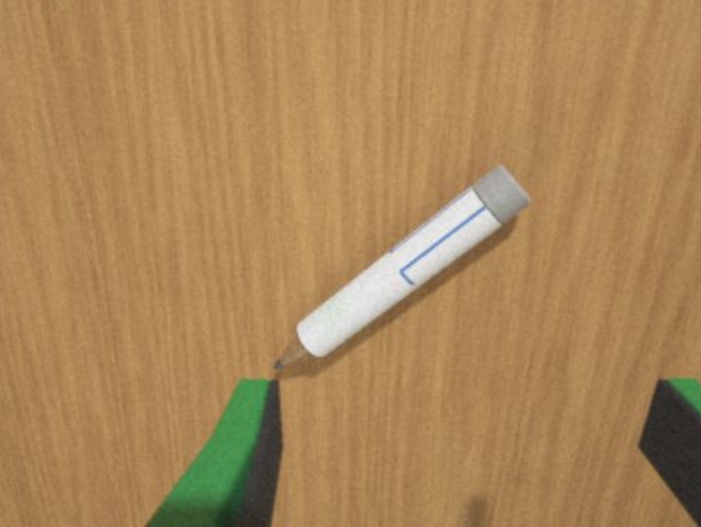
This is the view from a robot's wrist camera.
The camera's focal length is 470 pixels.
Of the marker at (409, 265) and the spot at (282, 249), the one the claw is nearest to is the marker at (409, 265).
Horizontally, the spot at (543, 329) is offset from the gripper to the right.
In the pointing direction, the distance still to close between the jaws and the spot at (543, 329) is 7.9 centimetres.
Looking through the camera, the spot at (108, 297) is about 22.4 centimetres away.
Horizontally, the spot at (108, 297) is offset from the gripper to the left.
